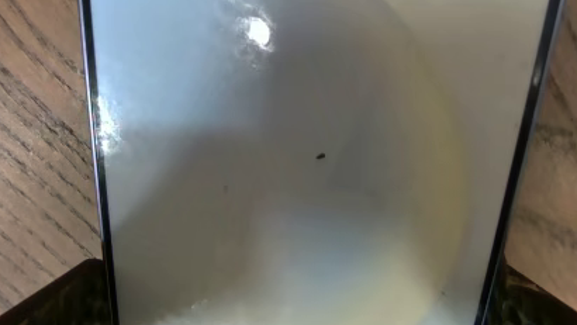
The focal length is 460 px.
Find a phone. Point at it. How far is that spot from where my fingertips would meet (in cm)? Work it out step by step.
Where the fingertips would meet: pixel (299, 286), depth: about 9.5 cm
Phone: pixel (322, 4), depth: about 7.0 cm
Ahead = object depth - fingertip depth = 7.0 - 9.5 = -2.5 cm
Right of the fingertips: about 0.4 cm
Down from the fingertips: about -5.2 cm
Total distance = sqrt(ahead^2 + right^2 + down^2) = sqrt((-2.5)^2 + 0.4^2 + (-5.2)^2) = 5.8 cm
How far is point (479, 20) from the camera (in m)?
0.070
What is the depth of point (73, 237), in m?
0.102
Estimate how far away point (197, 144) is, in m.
0.078
